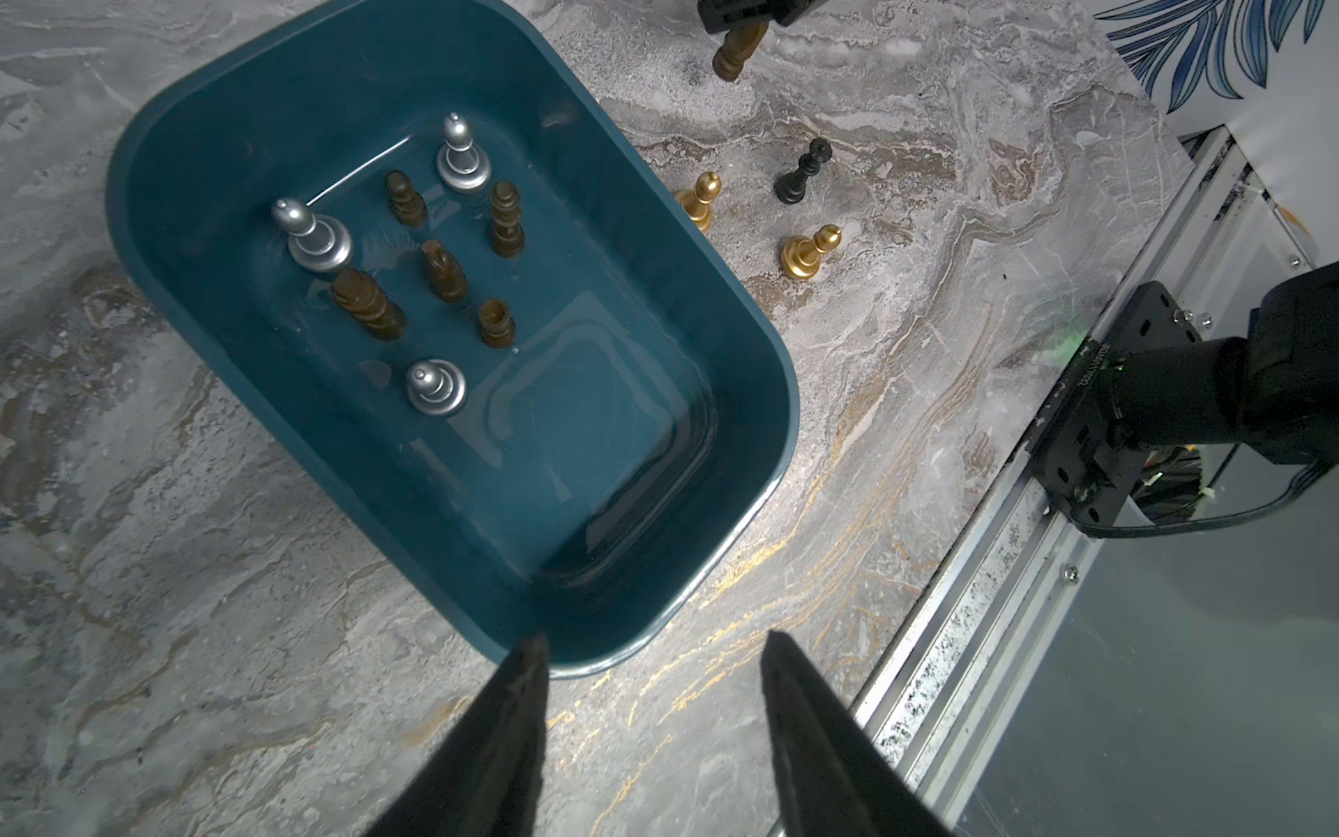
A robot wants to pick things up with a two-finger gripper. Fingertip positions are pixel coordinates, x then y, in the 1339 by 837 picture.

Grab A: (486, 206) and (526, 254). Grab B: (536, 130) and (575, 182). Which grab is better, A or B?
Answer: A

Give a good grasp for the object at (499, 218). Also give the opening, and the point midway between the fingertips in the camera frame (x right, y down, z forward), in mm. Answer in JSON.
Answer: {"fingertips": [[483, 201], [530, 258]], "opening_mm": 33, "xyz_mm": [-72, -74, 223]}

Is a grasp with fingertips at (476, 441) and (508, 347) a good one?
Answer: No

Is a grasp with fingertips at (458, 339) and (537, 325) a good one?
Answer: Yes

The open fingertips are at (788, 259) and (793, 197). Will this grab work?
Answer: No

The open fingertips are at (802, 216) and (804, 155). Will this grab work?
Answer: Yes

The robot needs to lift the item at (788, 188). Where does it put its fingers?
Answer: [[766, 150], [822, 206]]

